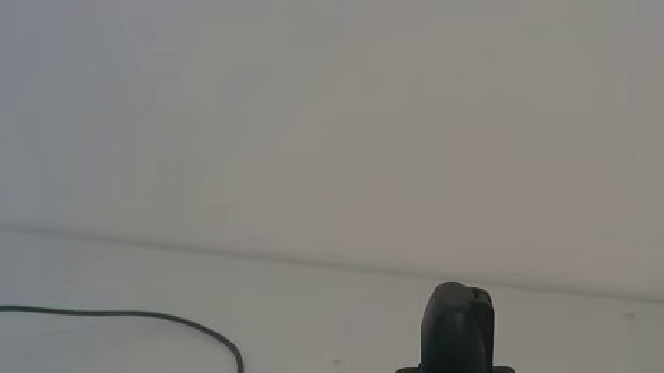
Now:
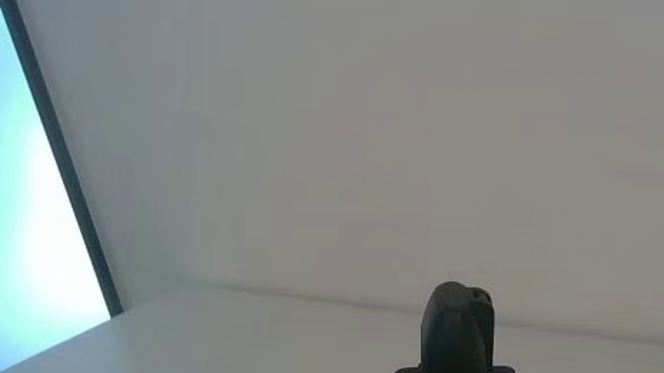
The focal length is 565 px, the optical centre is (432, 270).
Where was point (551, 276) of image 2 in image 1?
[366, 213]
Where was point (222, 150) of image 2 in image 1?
out of view
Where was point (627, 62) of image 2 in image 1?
[438, 7]
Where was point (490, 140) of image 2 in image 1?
[308, 73]
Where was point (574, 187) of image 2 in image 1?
[389, 126]
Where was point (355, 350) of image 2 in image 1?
[161, 281]
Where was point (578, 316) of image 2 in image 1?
[391, 253]
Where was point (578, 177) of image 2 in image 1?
[393, 117]
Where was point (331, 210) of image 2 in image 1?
[136, 137]
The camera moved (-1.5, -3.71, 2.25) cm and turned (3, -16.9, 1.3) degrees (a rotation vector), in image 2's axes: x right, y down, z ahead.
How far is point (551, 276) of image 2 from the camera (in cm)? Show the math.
In image 1: (366, 213)
Lens distortion: small
With the camera's turn undone = (366, 213) rotated by (-3, 16.9, -1.3) degrees = (533, 242)
Parallax in y = 242 − 276 = -34 px
Pixels from centre = 242 − 270 = -28 px
Depth = (focal length × move down − pixels from centre × move ahead) / parallax = (565 × (-3.71) − (-28) × 2.25) / (-34) = (-2096.15 − (-63)) / (-34) = -2033.15 / (-34) = 59.8 cm
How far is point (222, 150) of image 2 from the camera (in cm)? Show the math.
In image 1: out of view, so can't triangulate
Depth ≈ 69.6 cm
